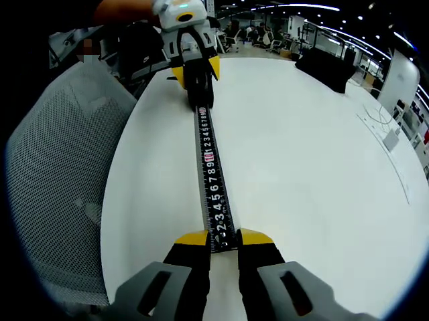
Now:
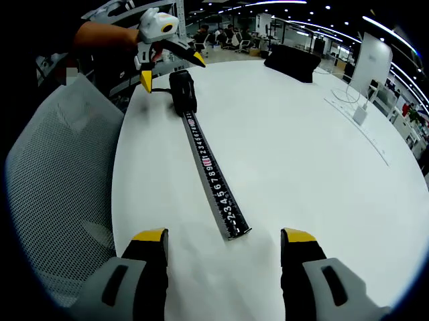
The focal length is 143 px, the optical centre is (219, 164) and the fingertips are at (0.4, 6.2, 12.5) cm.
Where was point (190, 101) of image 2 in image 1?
[206, 93]
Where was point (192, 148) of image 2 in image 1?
[196, 140]
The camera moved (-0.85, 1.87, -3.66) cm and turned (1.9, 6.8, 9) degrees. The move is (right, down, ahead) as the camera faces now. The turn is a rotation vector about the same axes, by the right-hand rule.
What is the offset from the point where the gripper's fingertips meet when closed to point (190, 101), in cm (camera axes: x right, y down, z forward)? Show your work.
In image 1: (206, 93)
Lens distortion: too large to triangulate
Depth ≈ 25.2 cm
Right of the camera ≈ -5.6 cm
Down from the camera ≈ -12.2 cm
From the fingertips = (right, down, depth) − fingertips = (-5.6, -12.2, 25.2) − (0.4, 6.2, 12.5) = (-6.0, -18.4, 12.7) cm
Would the fingertips close on that exact spot? no
